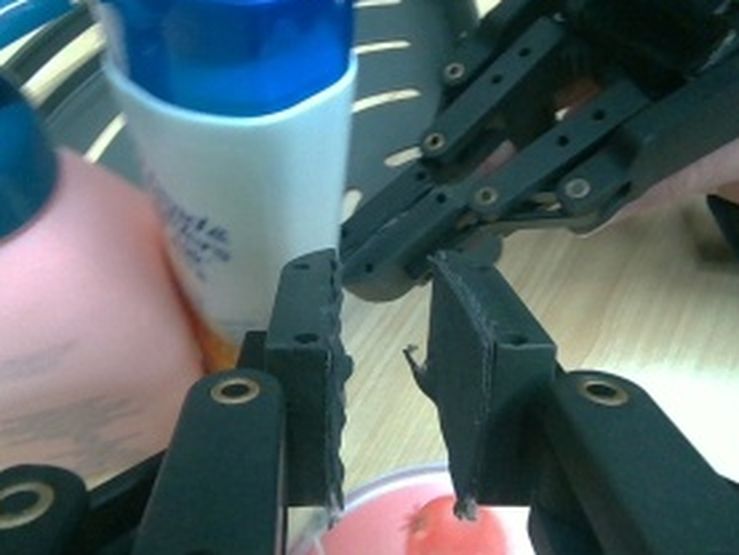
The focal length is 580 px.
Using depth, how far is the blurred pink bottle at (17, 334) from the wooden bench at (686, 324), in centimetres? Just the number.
24.4
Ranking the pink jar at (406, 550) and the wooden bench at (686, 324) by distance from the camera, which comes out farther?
wooden bench
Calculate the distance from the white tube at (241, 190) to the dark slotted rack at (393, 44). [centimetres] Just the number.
25.1
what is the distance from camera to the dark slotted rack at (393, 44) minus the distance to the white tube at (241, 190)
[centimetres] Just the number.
22.0
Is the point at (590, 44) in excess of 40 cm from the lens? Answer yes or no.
No
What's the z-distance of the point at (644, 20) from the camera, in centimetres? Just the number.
15.0
